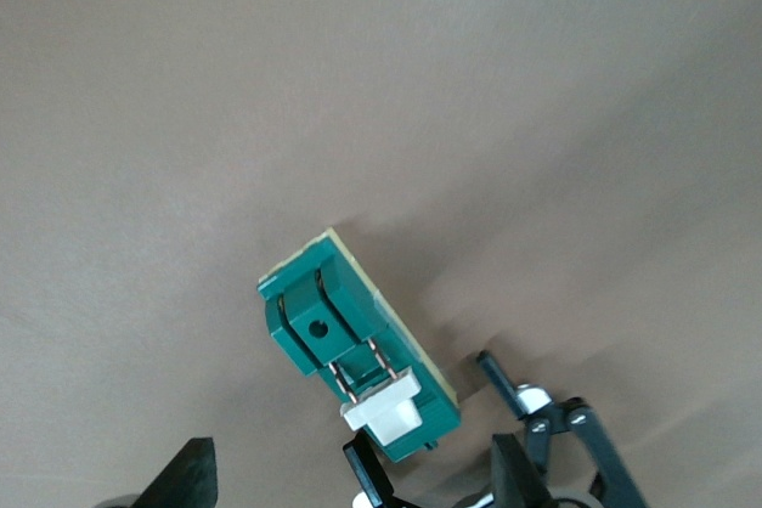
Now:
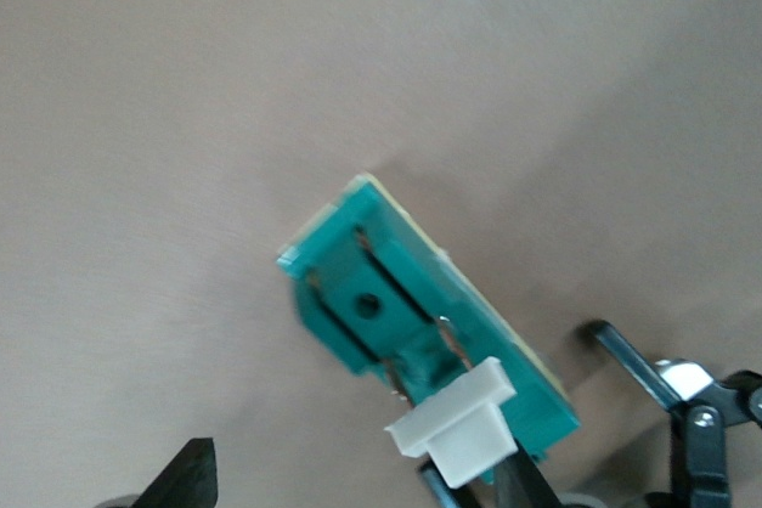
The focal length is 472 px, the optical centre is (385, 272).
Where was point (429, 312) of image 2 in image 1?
[360, 337]
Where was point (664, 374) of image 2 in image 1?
[520, 394]
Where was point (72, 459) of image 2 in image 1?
[68, 417]
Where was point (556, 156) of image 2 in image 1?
[466, 233]
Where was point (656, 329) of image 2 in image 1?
[526, 362]
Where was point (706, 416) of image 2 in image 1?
[541, 425]
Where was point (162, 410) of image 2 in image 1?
[149, 384]
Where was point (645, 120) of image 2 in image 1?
[529, 217]
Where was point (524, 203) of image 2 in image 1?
[441, 263]
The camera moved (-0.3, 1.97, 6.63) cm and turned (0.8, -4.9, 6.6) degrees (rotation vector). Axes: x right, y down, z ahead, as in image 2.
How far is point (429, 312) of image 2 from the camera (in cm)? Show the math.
Same point in image 1: (360, 337)
Lens distortion: small
Corrected for the turn = (360, 337) rotated by (-0.8, 4.9, -6.6) degrees = (408, 344)
Shift in y = 344 - 312 = 32 px
Pixels from centre = 344 - 272 = 72 px
Depth = (focal length * move down - pixels from centre * move ahead) / shift = (472 * 1.97 - 72 * 6.63) / 32 = (929.84 - 477.36) / 32 = 452.48 / 32 = 14.1 cm
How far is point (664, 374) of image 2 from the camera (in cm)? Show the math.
Same point in image 1: (520, 394)
Lens distortion: small
Corrected for the turn = (520, 394) rotated by (-0.8, 4.9, -6.6) degrees = (580, 386)
Shift in x = 580 - 664 = -84 px
Pixels from centre = 580 - 385 = 195 px
Depth = (focal length * move right - pixels from centre * move ahead) / shift = (472 * (-0.3) - 195 * 6.63) / (-84) = (-141.6 - 1292.85) / (-84) = -1434.45 / (-84) = 17.1 cm
